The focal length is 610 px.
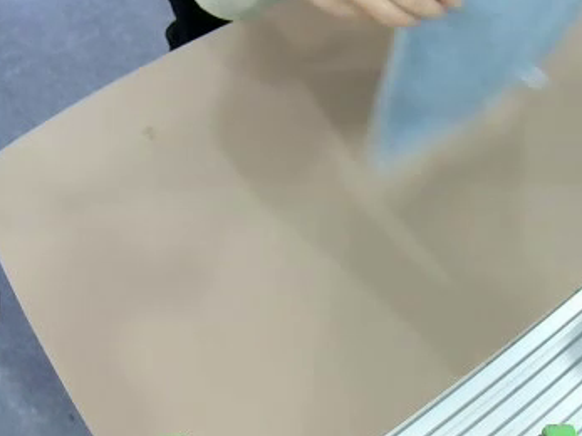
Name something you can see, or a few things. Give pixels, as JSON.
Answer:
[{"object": "towel", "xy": [493, 25]}]

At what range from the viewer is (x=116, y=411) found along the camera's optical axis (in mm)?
689

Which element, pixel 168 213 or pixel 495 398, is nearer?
pixel 168 213

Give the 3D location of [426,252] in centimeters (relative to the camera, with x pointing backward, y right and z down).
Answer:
(-77.4, 17.5, 4.4)

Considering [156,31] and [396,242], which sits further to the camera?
[156,31]

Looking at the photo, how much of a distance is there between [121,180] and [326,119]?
287 mm

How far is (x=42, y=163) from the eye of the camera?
2.601 ft

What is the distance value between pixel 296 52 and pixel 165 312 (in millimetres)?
412

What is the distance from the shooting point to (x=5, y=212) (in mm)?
768

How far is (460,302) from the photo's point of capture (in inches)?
29.66

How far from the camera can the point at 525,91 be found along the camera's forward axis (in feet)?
2.866

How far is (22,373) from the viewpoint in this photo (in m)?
1.559

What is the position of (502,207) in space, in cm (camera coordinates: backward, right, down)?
(-80.3, 28.9, -1.8)

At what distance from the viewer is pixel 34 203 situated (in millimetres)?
773

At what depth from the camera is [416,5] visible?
448 millimetres

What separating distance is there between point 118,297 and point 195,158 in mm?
207

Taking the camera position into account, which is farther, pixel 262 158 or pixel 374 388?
pixel 262 158

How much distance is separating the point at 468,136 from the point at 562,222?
18.1 cm
